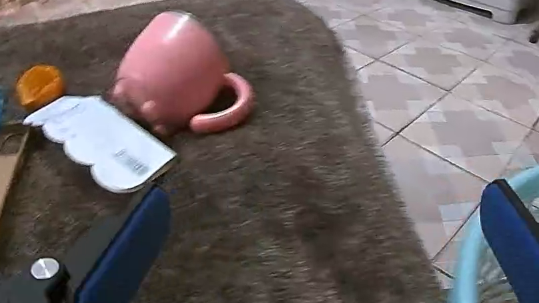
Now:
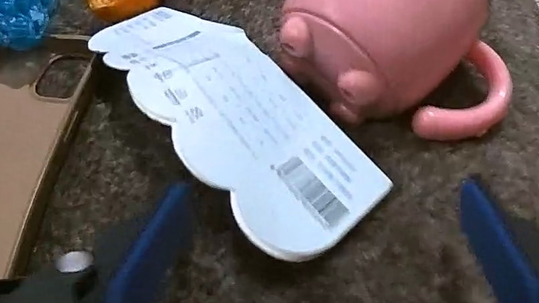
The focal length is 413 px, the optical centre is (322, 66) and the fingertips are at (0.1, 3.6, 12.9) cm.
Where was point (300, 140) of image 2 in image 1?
[126, 140]
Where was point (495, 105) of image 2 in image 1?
[237, 107]
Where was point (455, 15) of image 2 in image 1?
[195, 61]
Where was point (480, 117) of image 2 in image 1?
[227, 115]
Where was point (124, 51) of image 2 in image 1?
[41, 118]
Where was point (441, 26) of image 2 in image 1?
[193, 69]
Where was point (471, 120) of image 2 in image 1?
[221, 117]
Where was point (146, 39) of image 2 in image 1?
[52, 112]
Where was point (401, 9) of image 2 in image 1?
[168, 65]
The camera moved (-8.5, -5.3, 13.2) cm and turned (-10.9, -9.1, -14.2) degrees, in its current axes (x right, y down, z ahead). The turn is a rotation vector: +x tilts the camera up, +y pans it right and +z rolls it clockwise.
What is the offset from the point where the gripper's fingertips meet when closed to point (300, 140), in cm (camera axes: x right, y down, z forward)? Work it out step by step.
Match in image 1: (126, 140)
Lens distortion: large, but it has little effect on this depth
Without the rotation = (126, 140) rotated by (10.9, 9.1, 14.2) degrees = (200, 20)
Shift in y = 20 - 140 = -120 px
Pixels from centre = 20 - 66 = -46 px
Depth = (focal length * move down - pixels from centre * move ahead) / shift = (413 * (-5.3) - (-46) * 13.2) / (-120) = (-2188.9 - (-607.2)) / (-120) = -1581.7 / (-120) = 13.2 cm
Right of the camera = (x - centre x) * depth / focal length = (300 - 322) * 13.2 / 413 = -0.7 cm
Down from the camera = (y - centre y) * depth / focal length = (140 - 66) * 13.2 / 413 = 2.4 cm
Offset = (right, down, depth) - fingertips = (-0.7, 2.4, 13.2) - (0.1, 3.6, 12.9) = (-0.8, -1.2, 0.3) cm
Between the fingers? maybe
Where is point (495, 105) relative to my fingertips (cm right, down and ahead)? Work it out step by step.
Match in image 1: (237, 107)
Lens distortion: too large to triangulate
Estimated depth ≈ 16.2 cm
Right of the camera ≈ 7.3 cm
Down from the camera ≈ 1.6 cm
Offset = (right, down, depth) - fingertips = (7.3, 1.6, 16.2) - (0.1, 3.6, 12.9) = (7.2, -2.0, 3.3) cm
Between the fingers? no
